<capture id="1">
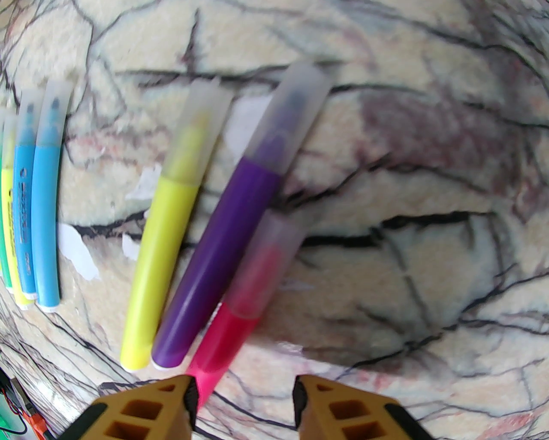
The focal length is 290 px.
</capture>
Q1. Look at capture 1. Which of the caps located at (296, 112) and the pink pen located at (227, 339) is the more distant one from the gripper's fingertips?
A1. caps

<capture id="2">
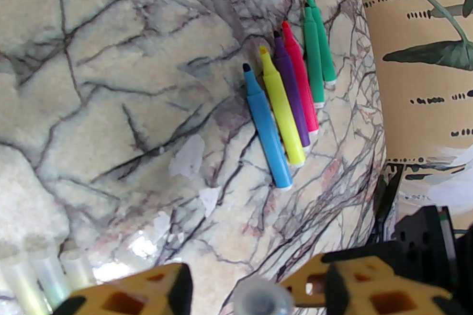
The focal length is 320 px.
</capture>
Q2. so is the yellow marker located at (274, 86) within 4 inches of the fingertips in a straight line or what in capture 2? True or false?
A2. False

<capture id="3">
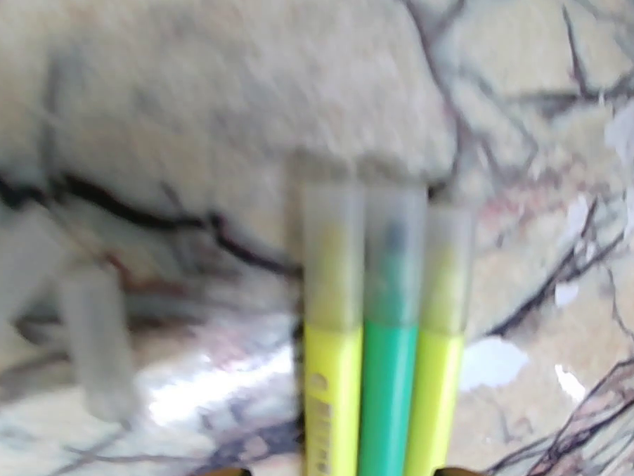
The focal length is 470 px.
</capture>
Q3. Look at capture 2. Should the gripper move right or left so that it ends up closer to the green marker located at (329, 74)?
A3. right

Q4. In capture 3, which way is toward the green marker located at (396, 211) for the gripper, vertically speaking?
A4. up

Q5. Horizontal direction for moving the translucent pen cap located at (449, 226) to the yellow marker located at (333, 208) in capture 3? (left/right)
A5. left

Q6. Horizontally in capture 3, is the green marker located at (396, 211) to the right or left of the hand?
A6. right

